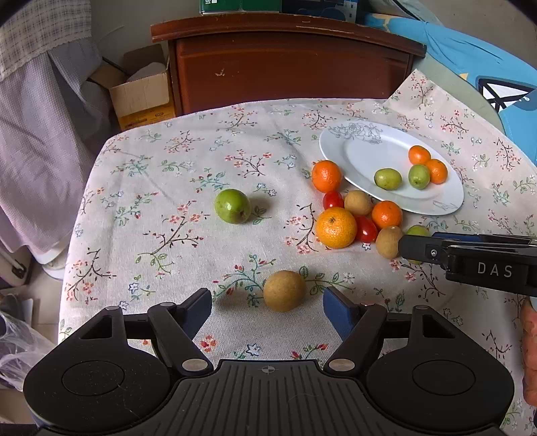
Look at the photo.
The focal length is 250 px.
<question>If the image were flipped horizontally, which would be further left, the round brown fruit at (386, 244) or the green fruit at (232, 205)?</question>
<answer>the round brown fruit</answer>
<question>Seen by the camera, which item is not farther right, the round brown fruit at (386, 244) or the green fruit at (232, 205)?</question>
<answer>the green fruit</answer>
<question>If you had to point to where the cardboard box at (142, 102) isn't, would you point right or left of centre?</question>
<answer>right</answer>
